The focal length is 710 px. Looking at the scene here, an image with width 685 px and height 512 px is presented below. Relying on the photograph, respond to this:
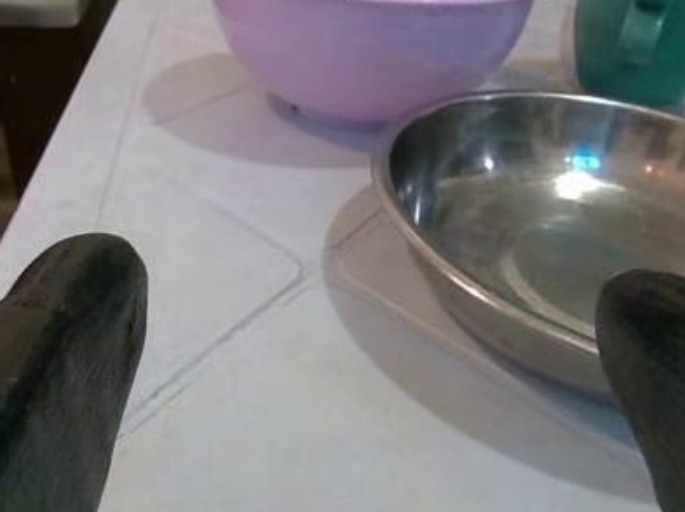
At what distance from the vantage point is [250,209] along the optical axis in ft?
0.81

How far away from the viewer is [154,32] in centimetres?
40.2

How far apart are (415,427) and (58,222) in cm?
13.8

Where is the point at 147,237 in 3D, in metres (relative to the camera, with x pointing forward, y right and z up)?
(0.230, -0.063, 0.006)

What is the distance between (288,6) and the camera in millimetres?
254

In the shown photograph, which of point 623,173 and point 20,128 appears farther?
point 20,128

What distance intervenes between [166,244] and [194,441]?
82 millimetres

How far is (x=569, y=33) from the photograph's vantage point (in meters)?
0.37

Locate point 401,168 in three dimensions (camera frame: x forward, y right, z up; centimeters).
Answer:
(23.0, 1.9, 2.9)

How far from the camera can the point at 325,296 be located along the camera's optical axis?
0.694ft

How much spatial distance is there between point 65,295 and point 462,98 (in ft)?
0.68

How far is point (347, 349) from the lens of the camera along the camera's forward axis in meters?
0.19

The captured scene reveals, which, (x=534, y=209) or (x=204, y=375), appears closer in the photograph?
(x=204, y=375)

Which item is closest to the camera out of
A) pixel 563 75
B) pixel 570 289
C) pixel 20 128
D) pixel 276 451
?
pixel 276 451

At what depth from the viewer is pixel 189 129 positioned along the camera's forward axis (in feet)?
0.98

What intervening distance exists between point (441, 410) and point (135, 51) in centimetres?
27.9

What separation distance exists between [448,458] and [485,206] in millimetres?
111

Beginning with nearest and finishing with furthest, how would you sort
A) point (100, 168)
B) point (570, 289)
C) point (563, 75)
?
point (570, 289) < point (100, 168) < point (563, 75)

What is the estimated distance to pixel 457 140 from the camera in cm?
26.0

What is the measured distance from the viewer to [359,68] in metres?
0.26

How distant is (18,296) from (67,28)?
420mm

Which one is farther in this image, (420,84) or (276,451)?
(420,84)

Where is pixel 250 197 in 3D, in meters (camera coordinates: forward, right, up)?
(0.255, -0.033, 0.021)
